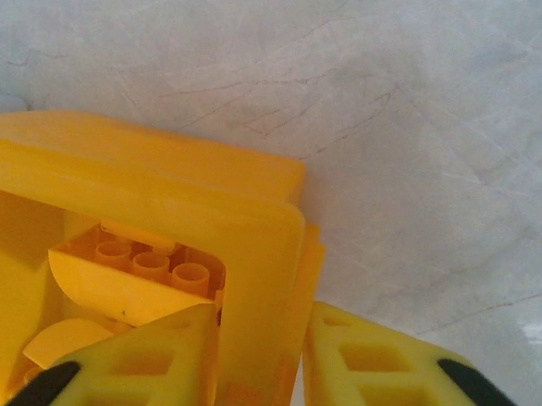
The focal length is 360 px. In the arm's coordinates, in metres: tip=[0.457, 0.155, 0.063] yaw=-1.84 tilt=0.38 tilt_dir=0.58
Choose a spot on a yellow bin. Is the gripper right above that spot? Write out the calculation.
Yellow bin: at (254, 239)
Spot straight below the gripper: (255, 322)
Offset right in the image ≈ 0.005 m
Offset up in the image ≈ 0.029 m
Image right, in the arm's axes = (cos(yaw), sin(yaw)) = (cos(-1.84), sin(-1.84)) = (-0.266, -0.964)
Image up, in the arm's axes = (-sin(yaw), cos(yaw)) = (0.964, -0.266)
Move = offset right × image right + offset up × image up = 0.005 × (-0.266, -0.964) + 0.029 × (0.964, -0.266) = (0.027, -0.013) m
New position = tip + move = (0.457, 0.155) + (0.027, -0.013) = (0.484, 0.142) m
Distance to move = √(0.027² + (-0.013)²) = 0.030 m
Lined up (within 0.02 m)? 0.030 ≥ 0.02, so no
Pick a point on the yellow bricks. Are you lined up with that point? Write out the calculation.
Yellow bricks: at (148, 272)
Spot straight below the gripper: (255, 322)
Offset right in the image ≈ -0.043 m
Offset up in the image ≈ 0.001 m
Image right, in the arm's axes = (cos(yaw), sin(yaw)) = (cos(-1.84), sin(-1.84)) = (-0.266, -0.964)
Image up, in the arm's axes = (-sin(yaw), cos(yaw)) = (0.964, -0.266)
Move = offset right × image right + offset up × image up = -0.043 × (-0.266, -0.964) + 0.001 × (0.964, -0.266) = (0.012, 0.041) m
New position = tip + move = (0.457, 0.155) + (0.012, 0.041) = (0.469, 0.196) m
Distance to move = √(0.012² + 0.041²) = 0.043 m
Lined up (within 0.02 m)? 0.043 ≥ 0.02, so no
